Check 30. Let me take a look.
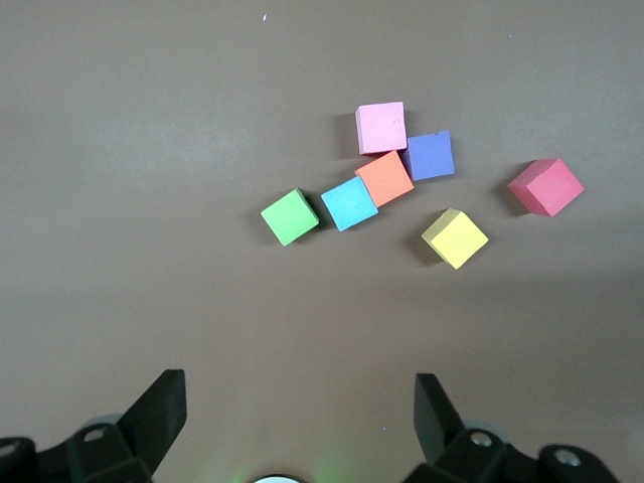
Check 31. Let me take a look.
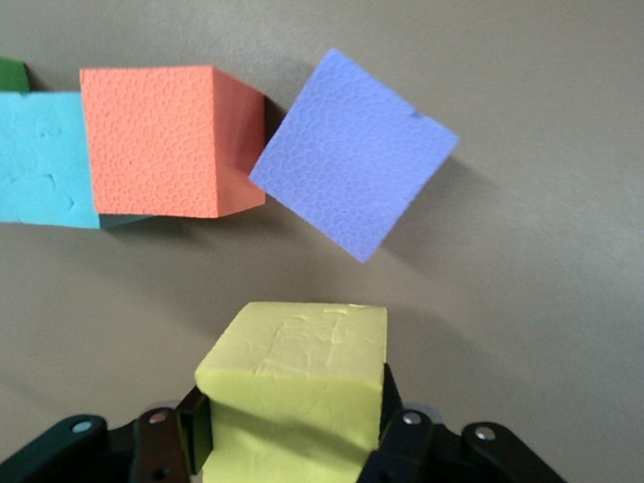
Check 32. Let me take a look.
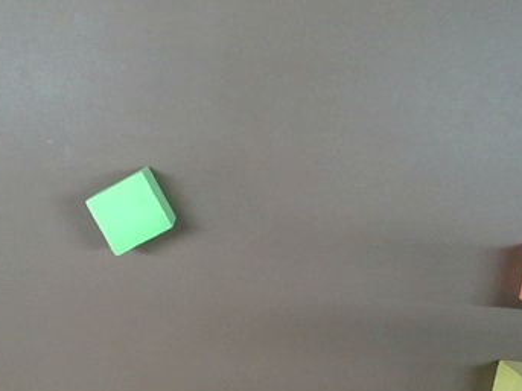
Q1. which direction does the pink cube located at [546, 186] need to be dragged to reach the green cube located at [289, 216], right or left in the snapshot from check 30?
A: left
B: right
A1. A: left

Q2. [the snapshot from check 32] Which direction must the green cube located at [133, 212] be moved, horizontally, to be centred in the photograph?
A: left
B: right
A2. B: right

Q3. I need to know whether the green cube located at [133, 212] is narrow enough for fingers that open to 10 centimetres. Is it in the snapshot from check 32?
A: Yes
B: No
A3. A: Yes

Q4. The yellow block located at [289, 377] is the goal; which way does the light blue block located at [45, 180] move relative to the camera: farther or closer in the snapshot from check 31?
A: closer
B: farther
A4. A: closer

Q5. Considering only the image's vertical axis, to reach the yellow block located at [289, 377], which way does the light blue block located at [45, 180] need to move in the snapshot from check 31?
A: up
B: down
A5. B: down

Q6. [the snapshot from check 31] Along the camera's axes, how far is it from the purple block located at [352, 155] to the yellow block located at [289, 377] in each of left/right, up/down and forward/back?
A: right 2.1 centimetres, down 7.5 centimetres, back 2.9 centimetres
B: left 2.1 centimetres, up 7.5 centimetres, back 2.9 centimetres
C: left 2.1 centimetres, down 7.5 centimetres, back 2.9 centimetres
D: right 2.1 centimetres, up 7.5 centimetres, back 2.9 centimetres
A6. C: left 2.1 centimetres, down 7.5 centimetres, back 2.9 centimetres

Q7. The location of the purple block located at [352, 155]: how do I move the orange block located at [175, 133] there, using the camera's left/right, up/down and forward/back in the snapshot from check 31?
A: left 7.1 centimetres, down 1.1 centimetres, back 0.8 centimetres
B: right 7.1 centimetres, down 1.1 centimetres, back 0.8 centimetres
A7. B: right 7.1 centimetres, down 1.1 centimetres, back 0.8 centimetres

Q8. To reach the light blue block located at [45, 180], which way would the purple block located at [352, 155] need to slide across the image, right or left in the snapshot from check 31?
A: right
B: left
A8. B: left

